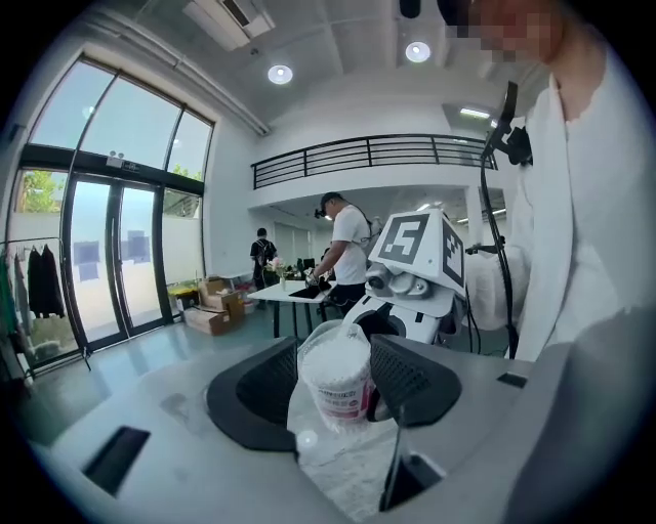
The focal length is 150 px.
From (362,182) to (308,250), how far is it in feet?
15.339

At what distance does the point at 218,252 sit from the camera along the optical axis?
9.155 feet

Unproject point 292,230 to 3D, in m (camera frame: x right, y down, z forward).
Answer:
(-1.493, -1.174, 5.739)

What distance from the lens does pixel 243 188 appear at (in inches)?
132.24

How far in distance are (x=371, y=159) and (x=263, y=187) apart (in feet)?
8.551

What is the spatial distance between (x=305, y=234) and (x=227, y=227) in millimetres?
4147

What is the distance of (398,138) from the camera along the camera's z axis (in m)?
2.712

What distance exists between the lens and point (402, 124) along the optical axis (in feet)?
8.617

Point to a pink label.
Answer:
(338, 395)

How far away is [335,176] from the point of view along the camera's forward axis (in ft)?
9.853

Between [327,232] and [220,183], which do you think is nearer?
[220,183]

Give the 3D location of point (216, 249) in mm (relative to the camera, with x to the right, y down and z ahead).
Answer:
(-2351, -253, 2743)

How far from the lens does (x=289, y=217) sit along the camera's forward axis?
5.509m

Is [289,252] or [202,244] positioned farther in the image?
[289,252]

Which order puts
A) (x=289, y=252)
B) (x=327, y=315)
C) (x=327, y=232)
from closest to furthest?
(x=327, y=315) < (x=289, y=252) < (x=327, y=232)

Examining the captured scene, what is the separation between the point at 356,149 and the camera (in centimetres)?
297.0

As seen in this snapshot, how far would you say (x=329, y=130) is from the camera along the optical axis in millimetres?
3027

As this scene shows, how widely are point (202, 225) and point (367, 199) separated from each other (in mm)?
3867
